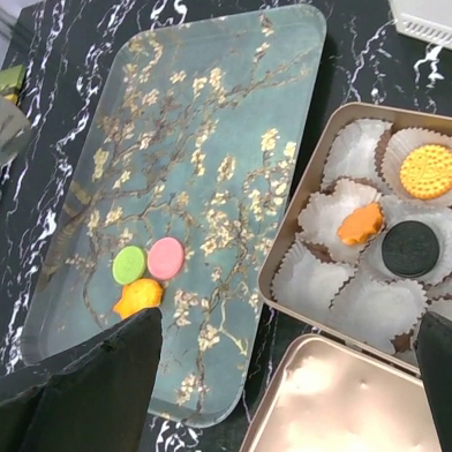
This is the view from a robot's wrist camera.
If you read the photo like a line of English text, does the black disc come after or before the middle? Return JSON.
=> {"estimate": "after"}
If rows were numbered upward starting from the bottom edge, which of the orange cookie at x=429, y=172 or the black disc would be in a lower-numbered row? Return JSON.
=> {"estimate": "the black disc"}
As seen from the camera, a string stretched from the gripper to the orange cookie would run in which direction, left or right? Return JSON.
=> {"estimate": "right"}
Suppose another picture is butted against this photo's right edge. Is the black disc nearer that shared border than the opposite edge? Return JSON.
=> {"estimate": "yes"}
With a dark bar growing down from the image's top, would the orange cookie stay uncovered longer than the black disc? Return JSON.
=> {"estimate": "no"}
